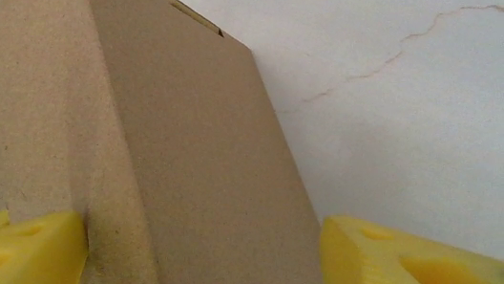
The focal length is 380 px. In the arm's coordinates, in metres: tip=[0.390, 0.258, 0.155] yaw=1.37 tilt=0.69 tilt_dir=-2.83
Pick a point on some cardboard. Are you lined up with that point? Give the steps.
Cardboard: pixel (129, 115)
Where the gripper would land, going straight down: (217, 222)
Gap right in the image ≈ -0.016 m
Gap up in the image ≈ 0.028 m
Image right, in the arm's axes = (cos(yaw), sin(yaw)) = (cos(1.37), sin(1.37)) = (0.199, 0.980)
Image up, in the arm's axes = (-sin(yaw), cos(yaw)) = (-0.980, 0.199)
Move = gap right * image right + gap up * image up = -0.016 * (0.199, 0.980) + 0.028 * (-0.980, 0.199) = (-0.031, -0.010) m
Goal = tip + move = (0.390, 0.258) + (-0.031, -0.010) = (0.359, 0.248) m
Distance to move = sqrt((-0.031)^2 + (-0.010)^2) = 0.033 m
Lined up (within 0.02 m)? 0.033 >= 0.02, so no
